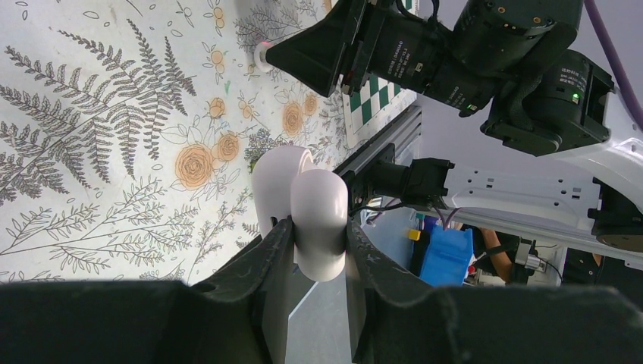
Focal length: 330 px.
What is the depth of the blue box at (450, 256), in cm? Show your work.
True size: about 11.9 cm
Opposite edges: (427, 250), (469, 262)
Apparent size = sqrt((469 - 427)^2 + (262 - 250)^2) = 44 px
Depth = focal length * true size / apparent size = 330 * 11.9 / 44 = 89.2 cm
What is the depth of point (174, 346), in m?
0.036
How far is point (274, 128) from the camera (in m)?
0.373
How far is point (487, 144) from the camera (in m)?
0.802
